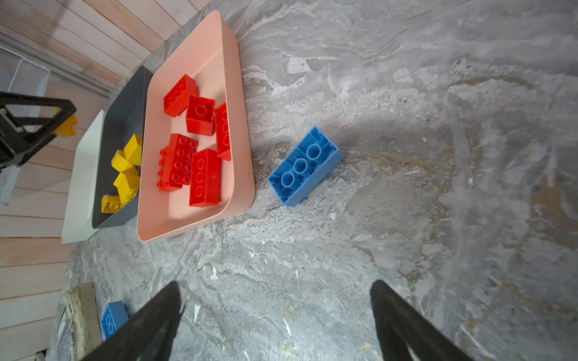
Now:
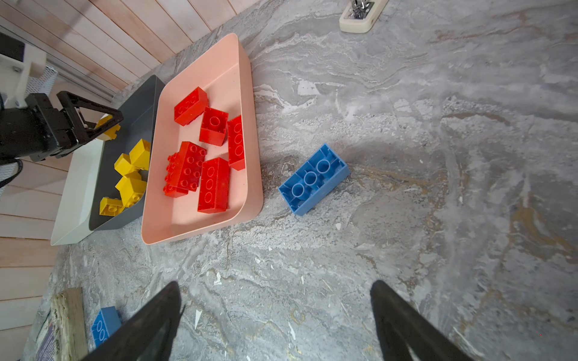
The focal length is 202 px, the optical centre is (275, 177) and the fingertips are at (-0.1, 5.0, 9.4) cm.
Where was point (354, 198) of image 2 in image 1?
[349, 185]
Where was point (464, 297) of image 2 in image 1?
[473, 292]
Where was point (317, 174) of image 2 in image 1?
[307, 161]
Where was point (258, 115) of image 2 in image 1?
[247, 100]
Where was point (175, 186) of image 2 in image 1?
[167, 181]
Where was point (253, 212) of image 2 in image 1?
[244, 205]
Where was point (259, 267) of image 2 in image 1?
[253, 261]
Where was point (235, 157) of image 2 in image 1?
[224, 147]
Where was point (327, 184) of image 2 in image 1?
[318, 171]
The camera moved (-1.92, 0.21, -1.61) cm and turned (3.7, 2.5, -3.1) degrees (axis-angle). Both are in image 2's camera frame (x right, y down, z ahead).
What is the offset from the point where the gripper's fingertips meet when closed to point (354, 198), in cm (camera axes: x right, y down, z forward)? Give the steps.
Same point in image 1: (349, 185)
Lens distortion: small
Corrected for the turn = (349, 185) rotated by (-3.7, -2.5, 3.1) degrees = (339, 202)
Disparity in x = 339 − 354 = -15 px
Pixels from centre = 339 − 275 = 64 px
Depth = (focal length × move right − pixels from centre × move ahead) ÷ disparity = (202 × (-1.92) − 64 × (-1.61)) ÷ (-15) = (-387.84 − (-103.04)) ÷ (-15) = -284.8 ÷ (-15) = 19.0 cm
Right of the camera = (x − centre x) × depth ÷ focal length = (354 − 275) × 19.0 ÷ 202 = 7.4 cm
Down from the camera = (y − centre y) × depth ÷ focal length = (198 − 177) × 19.0 ÷ 202 = 2.0 cm
Offset = (right, down, depth) − fingertips = (7.4, 2.0, 19.0) − (-0.1, 5.0, 9.4) = (7.5, -3.0, 9.6) cm
Between the fingers? no
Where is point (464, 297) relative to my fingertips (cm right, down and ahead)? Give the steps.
Same point in image 1: (473, 292)
Lens distortion: small, but non-square pixels can throw off triangulation
Depth by eye ≈ 13.5 cm
Right of the camera ≈ 12.7 cm
Down from the camera ≈ 7.6 cm
Offset = (right, down, depth) − fingertips = (12.7, 7.6, 13.5) − (-0.1, 5.0, 9.4) = (12.8, 2.6, 4.1) cm
Between the fingers? no
